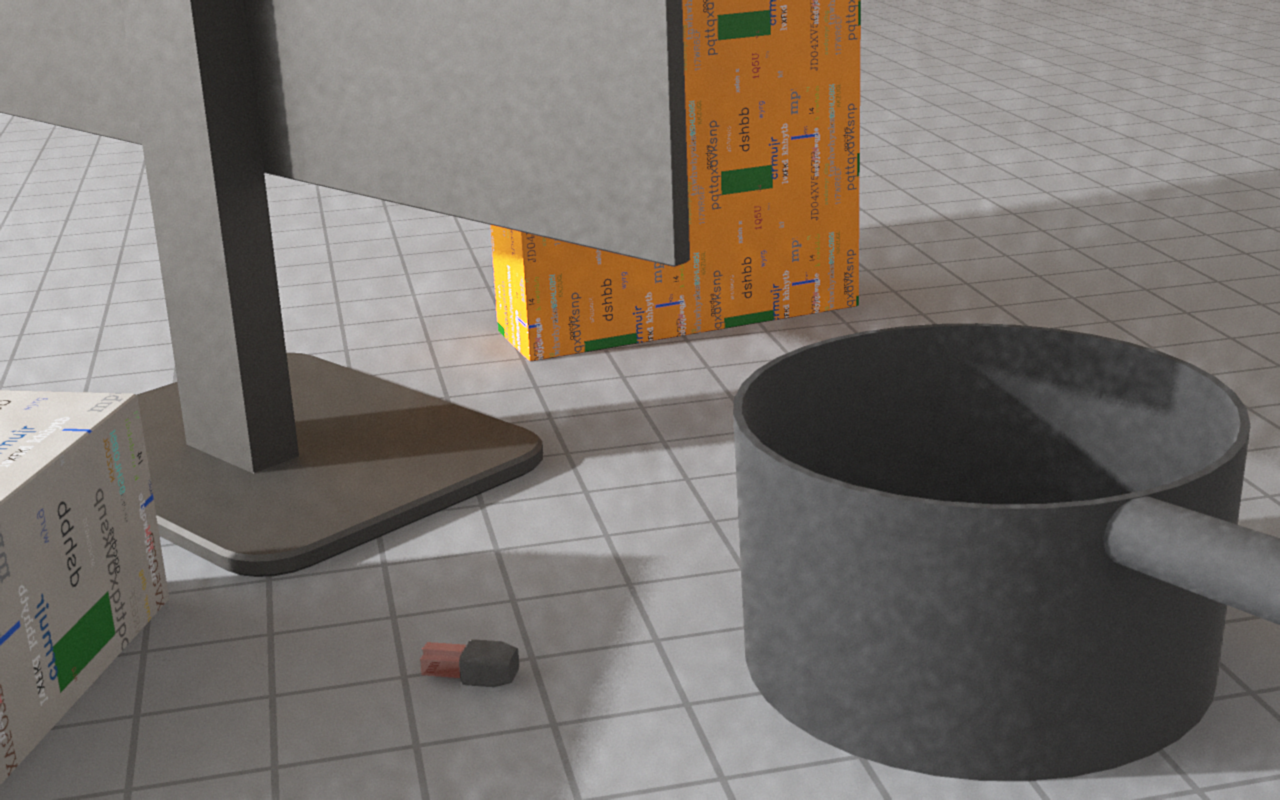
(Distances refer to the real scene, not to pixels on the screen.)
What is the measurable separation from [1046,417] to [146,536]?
0.348 meters

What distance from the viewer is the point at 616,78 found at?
0.559m

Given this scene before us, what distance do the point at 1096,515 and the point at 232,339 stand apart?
15.70 inches

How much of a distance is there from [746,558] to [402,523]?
0.199 meters

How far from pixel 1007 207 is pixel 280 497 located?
0.630 metres

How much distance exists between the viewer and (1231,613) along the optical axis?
0.616 m

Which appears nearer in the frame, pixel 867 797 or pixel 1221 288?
pixel 867 797

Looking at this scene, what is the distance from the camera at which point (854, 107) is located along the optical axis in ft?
3.049

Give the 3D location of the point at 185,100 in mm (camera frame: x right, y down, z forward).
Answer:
(-191, -126, 700)

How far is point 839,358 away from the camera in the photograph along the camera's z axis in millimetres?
634

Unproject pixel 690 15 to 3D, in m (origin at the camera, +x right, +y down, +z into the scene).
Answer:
(0.026, -0.202, 0.875)

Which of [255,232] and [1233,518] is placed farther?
[255,232]

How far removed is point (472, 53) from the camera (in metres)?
0.606

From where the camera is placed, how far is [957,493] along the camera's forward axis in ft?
2.177

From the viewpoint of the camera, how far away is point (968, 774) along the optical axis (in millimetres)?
523

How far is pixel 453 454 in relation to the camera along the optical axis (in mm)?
762

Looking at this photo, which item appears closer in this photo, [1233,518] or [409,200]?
[1233,518]
